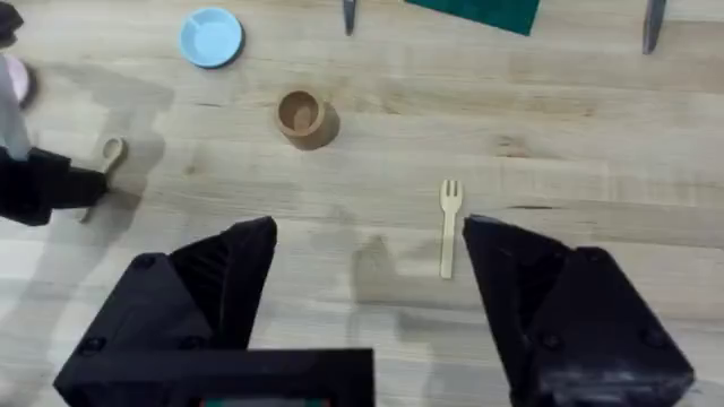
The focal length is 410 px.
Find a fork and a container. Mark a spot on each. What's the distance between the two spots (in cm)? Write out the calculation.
Fork: pixel (448, 226), depth ≈ 47.4 cm
Container: pixel (302, 119), depth ≈ 47.4 cm
Offset in the image plane ≈ 20.8 cm
Depth offset = 47.4 − 47.4 = 0.0 cm
Total distance = √(offset in the image plane² + depth offset²) = √(20.8² + 0.0²) = 20.8 cm
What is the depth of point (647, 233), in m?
0.465
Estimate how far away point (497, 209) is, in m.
0.476
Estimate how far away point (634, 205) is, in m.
0.471
